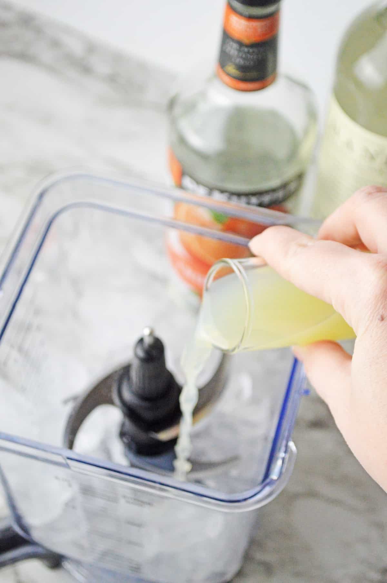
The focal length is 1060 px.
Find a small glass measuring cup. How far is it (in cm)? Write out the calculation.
Position in the image: (262, 309)
Endpoints: (203, 296), (353, 331)
Size in pixels = sqrt((353 - 203)^2 + (331 - 296)^2) = 154 px
Physical size ≈ 7.0 cm
Depth = focal length * physical size / size in pixels = 1060 * 7.0 / 154 = 48.2 cm
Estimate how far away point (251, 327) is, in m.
0.472
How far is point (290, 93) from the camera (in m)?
0.605
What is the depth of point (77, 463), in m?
0.479
